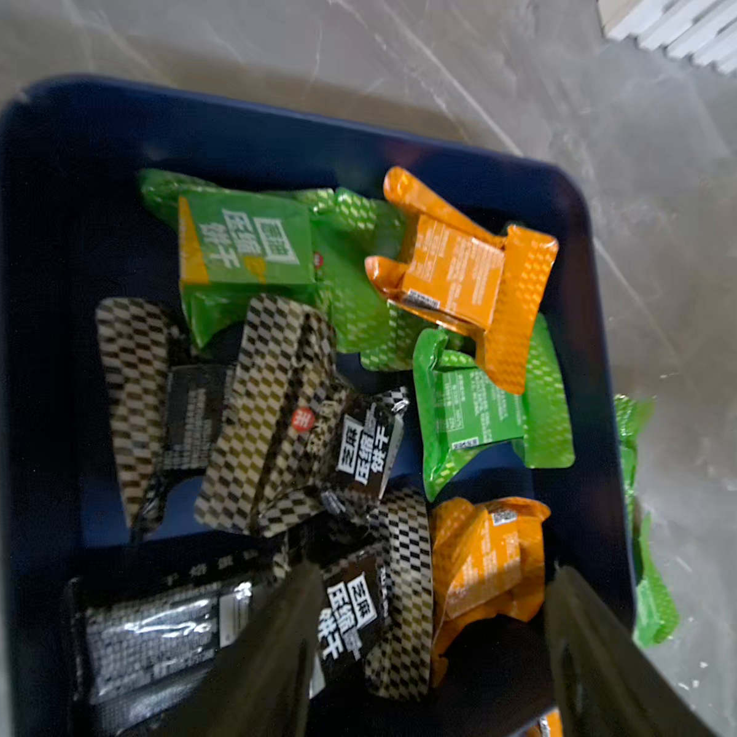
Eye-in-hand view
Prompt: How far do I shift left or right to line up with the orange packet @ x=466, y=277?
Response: right: 1.6 centimeters

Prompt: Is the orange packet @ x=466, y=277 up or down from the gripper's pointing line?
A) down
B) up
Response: B)

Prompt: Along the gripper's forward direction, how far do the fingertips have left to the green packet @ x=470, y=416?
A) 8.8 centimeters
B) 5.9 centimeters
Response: A)

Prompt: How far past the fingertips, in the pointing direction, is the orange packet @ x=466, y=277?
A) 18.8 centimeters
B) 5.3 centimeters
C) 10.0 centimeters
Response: C)

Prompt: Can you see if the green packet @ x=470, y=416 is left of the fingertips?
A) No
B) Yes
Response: A)

